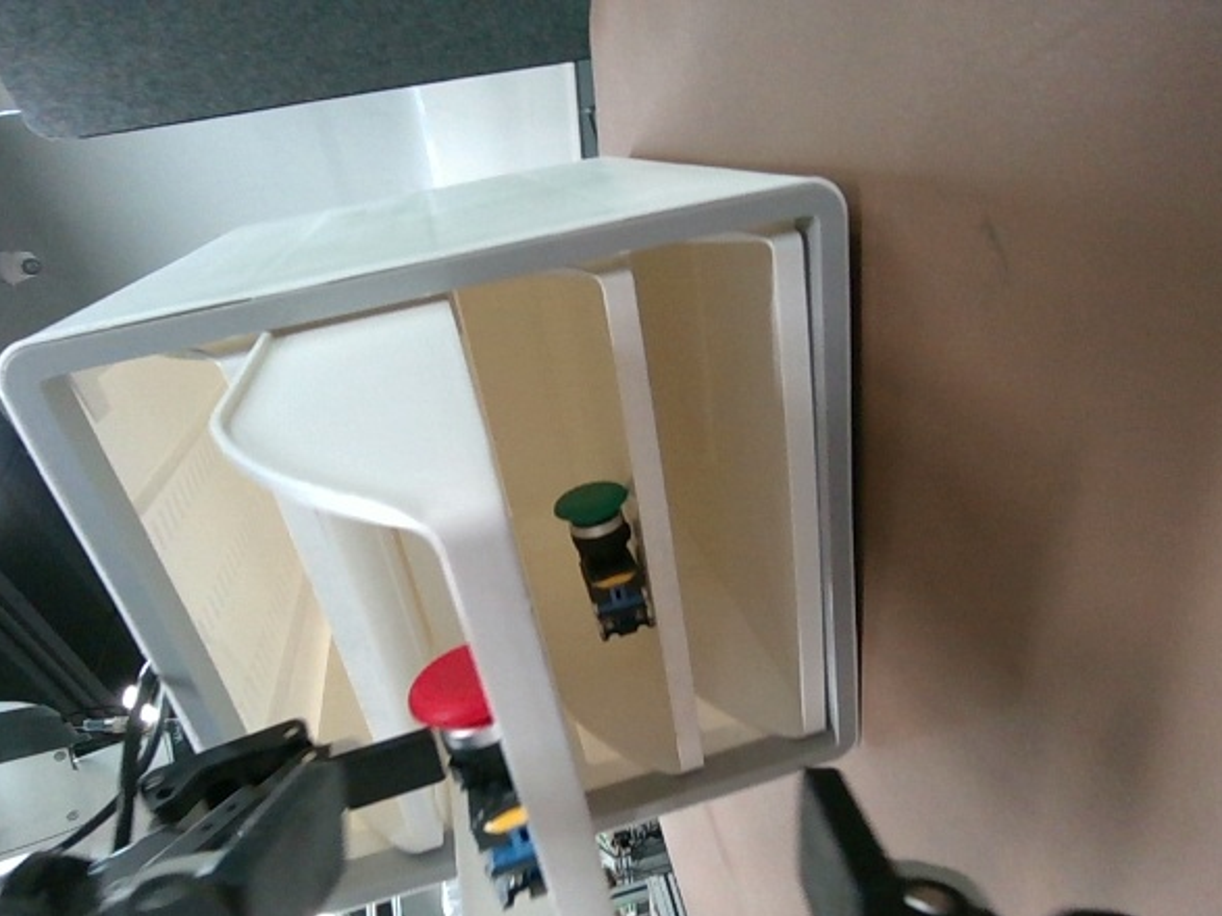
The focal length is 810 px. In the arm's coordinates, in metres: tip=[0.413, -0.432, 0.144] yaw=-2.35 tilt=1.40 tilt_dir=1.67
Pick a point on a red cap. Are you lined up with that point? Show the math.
Red cap: at (450, 690)
Going straight down, the gripper lands at: (1193, 630)
Gap right in the image ~ -0.061 m
Gap up in the image ~ -0.059 m
Image right, in the arm's axes = (cos(yaw), sin(yaw)) = (cos(-2.35), sin(-2.35)) = (-0.703, -0.711)
Image up, in the arm's axes = (-sin(yaw), cos(yaw)) = (0.711, -0.703)
Move = gap right * image right + gap up * image up = -0.061 * (-0.703, -0.711) + (-0.059) * (0.711, -0.703) = (0.001, 0.085) m
New position = tip + move = (0.413, -0.432) + (0.001, 0.085) = (0.414, -0.347) m
Length of the move = sqrt(0.001**2 + 0.085**2) = 0.085 m
Lined up (within 0.02 m)? 0.085 >= 0.02, so no
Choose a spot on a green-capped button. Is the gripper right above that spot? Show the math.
Green-capped button: at (596, 511)
Going straight down, the gripper lands at: (1193, 630)
Gap right in the image ~ -0.184 m
Gap up in the image ~ -0.162 m, after correcting for the viewing angle (in raw pixels, the point is above the landing spot)
Image right, in the arm's axes = (cos(yaw), sin(yaw)) = (cos(-2.35), sin(-2.35)) = (-0.703, -0.711)
Image up, in the arm's axes = (-sin(yaw), cos(yaw)) = (0.711, -0.703)
Move = gap right * image right + gap up * image up = -0.184 * (-0.703, -0.711) + (-0.162) * (0.711, -0.703) = (0.014, 0.245) m
New position = tip + move = (0.413, -0.432) + (0.014, 0.245) = (0.427, -0.187) m
Length of the move = sqrt(0.014**2 + 0.245**2) = 0.245 m
Lined up (within 0.02 m)? 0.245 >= 0.02, so no
